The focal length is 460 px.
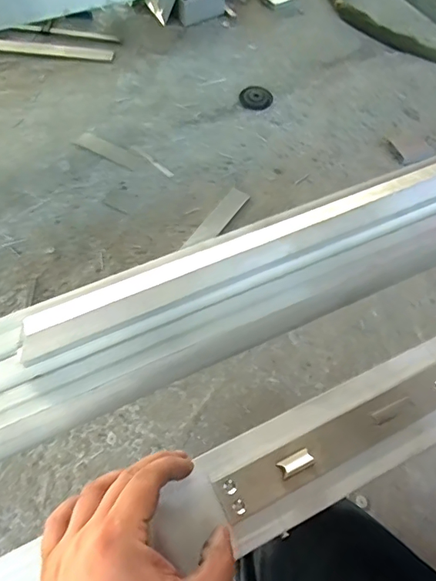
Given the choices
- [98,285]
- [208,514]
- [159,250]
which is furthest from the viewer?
[159,250]

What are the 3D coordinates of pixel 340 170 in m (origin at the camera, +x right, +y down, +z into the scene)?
(0.317, -0.309, 1.199)

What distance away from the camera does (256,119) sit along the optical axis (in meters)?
1.30

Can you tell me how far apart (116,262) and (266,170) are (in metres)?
0.44

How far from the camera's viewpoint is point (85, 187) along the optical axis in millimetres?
1165

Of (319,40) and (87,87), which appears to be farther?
(319,40)

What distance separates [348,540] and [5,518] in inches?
23.75

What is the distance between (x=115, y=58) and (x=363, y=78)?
773 mm

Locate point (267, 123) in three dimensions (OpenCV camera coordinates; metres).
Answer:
(0.139, -0.465, 1.295)

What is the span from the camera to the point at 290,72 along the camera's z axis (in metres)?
1.37

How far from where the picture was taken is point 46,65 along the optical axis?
1279 millimetres

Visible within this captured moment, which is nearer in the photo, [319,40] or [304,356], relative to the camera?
[304,356]

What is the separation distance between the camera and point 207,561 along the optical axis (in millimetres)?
266

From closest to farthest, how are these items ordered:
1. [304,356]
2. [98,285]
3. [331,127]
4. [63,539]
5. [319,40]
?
[63,539] < [98,285] < [304,356] < [331,127] < [319,40]

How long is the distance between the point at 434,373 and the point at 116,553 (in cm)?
26.5

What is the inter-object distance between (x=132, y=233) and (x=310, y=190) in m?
0.45

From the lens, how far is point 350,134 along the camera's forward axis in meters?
1.25

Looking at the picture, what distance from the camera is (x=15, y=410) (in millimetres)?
383

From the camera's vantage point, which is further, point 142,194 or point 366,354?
point 142,194

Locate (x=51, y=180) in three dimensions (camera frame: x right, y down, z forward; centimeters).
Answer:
(-40.7, -26.9, 113.9)

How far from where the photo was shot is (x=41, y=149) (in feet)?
3.69

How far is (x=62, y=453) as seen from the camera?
2.758ft

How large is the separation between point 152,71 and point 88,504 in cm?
141.5
